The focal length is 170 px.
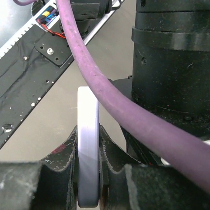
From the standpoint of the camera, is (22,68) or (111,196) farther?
(22,68)

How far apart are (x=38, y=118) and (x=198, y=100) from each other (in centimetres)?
31.9

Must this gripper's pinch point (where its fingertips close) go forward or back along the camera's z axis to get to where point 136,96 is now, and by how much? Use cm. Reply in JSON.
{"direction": "back", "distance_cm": 5.1}

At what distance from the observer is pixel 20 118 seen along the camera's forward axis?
32.9cm

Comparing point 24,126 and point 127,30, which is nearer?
point 24,126

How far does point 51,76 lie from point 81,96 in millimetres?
291

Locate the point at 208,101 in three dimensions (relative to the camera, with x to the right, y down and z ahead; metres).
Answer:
(0.043, -0.002, 0.073)

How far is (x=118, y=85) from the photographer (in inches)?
4.95

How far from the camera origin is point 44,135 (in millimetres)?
336

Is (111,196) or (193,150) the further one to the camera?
(111,196)

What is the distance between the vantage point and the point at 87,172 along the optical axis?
0.297 feet

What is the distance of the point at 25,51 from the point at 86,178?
13.40 inches

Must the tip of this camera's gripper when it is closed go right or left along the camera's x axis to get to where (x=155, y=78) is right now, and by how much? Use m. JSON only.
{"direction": "right", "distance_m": 0.035}

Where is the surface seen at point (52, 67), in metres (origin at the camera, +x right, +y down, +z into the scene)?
(-0.111, -0.080, 0.363)

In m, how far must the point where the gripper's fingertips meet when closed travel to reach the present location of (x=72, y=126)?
0.213

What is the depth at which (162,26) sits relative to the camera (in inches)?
2.65

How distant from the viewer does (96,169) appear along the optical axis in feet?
0.300

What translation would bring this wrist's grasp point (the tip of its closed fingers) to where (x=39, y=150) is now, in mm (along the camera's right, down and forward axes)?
(-117, 69, 181)

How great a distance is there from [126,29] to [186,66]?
39.8 centimetres

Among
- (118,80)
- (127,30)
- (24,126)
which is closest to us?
(118,80)

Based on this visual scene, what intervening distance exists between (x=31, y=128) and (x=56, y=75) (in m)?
0.121

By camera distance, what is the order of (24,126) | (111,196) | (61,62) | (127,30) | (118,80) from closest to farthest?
(111,196) < (118,80) < (24,126) < (61,62) < (127,30)

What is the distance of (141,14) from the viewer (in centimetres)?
7.5

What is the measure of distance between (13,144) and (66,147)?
0.913 feet

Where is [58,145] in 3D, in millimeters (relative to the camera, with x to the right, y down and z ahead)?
(-95, 81, 340)

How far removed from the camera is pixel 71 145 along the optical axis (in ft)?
0.316

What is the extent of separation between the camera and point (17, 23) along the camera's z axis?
0.359 metres
